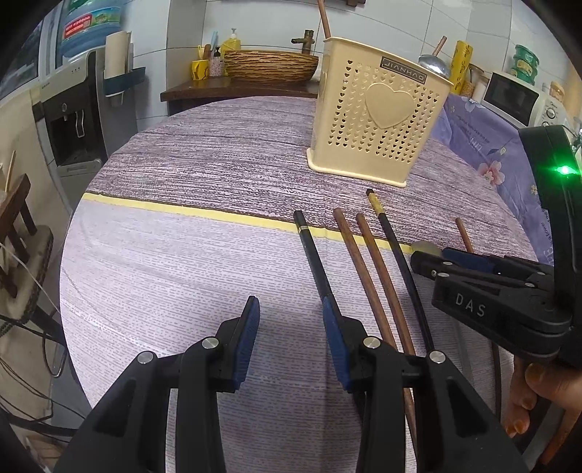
Query: How far into the scene is the point at (286, 341), counting from the camera?
Result: About 12.0 cm.
Query: Check which of the point at (460, 206) and the point at (393, 228) is farther from the camera.
Result: The point at (460, 206).
Query: What is the true 3D distance from the point at (458, 191) to the point at (228, 205)?
Result: About 36.1 cm.
Query: How long would a straight line from the point at (286, 341) to the point at (393, 228) be?
Result: About 14.7 cm.
Query: Relative to the point at (378, 182), how far back does the point at (458, 191) sit?
Result: About 4.1 cm.
